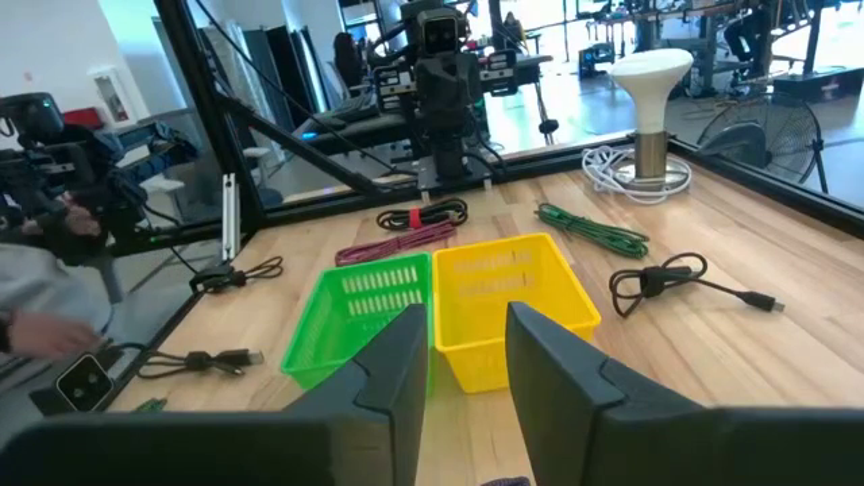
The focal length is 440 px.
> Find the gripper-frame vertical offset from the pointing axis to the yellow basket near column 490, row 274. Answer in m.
Down by 0.121 meters.
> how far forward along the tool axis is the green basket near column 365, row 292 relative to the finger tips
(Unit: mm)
301 millimeters.
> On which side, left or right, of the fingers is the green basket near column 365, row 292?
Left.
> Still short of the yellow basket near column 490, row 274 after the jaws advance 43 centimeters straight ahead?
Nope.
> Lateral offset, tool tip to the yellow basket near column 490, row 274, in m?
Right by 0.050 meters.
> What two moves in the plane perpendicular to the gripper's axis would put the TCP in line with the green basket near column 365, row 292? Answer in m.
Left by 0.075 meters; down by 0.142 meters.
